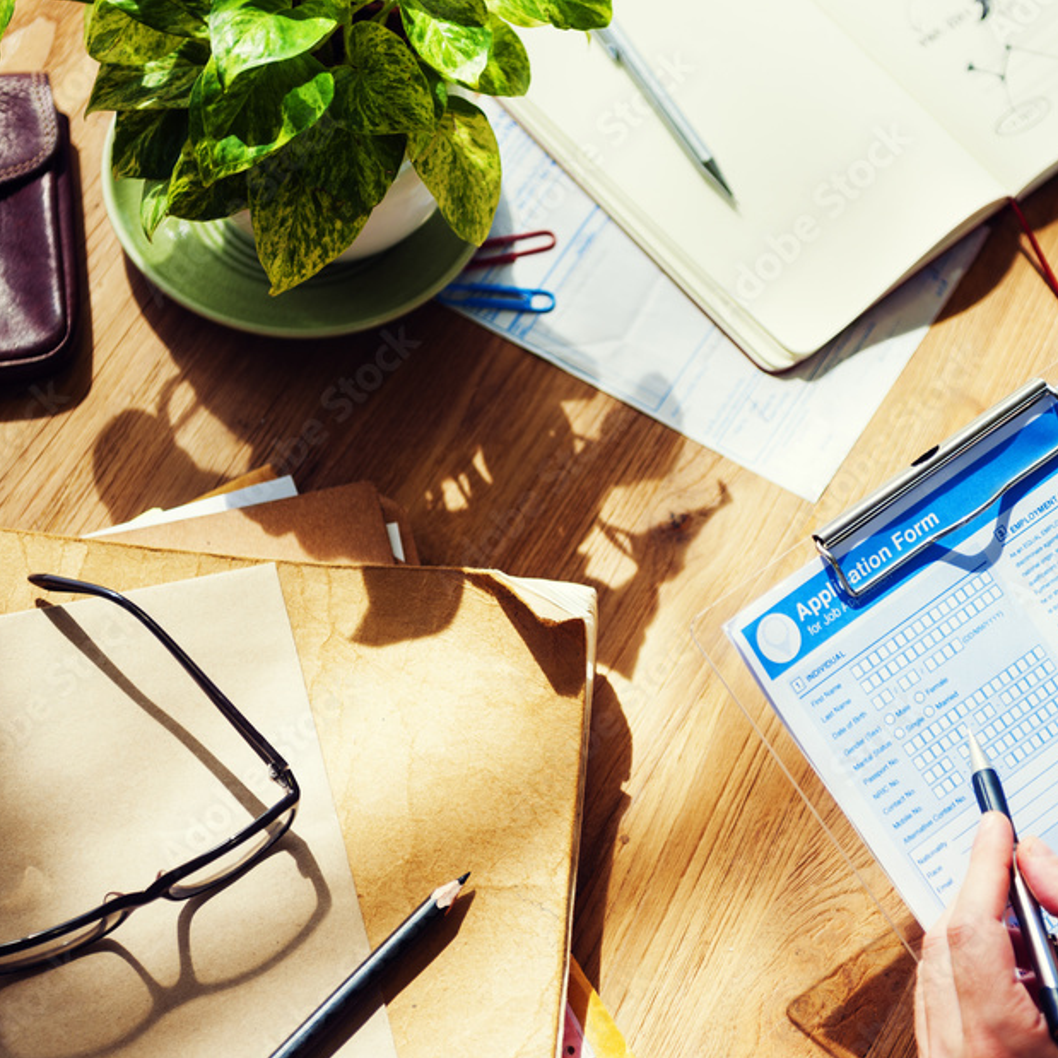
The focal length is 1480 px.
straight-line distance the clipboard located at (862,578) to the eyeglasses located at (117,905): 31 cm
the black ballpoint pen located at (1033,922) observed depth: 57 cm
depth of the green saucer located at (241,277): 62 cm
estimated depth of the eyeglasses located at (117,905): 55 cm
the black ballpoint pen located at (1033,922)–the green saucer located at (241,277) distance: 41 cm
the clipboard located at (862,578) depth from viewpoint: 60 cm
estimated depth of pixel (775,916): 61 cm
